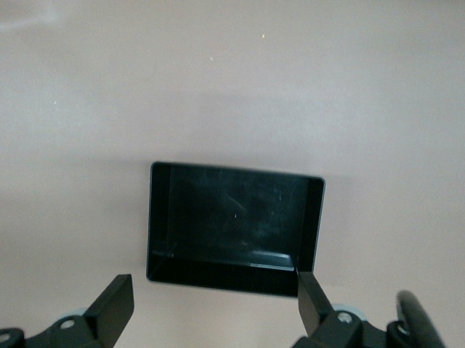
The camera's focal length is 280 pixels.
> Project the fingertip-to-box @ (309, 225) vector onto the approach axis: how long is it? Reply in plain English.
About 40.3 centimetres.
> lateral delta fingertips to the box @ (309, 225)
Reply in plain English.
Roughly 16.9 centimetres to the right for the box @ (309, 225).
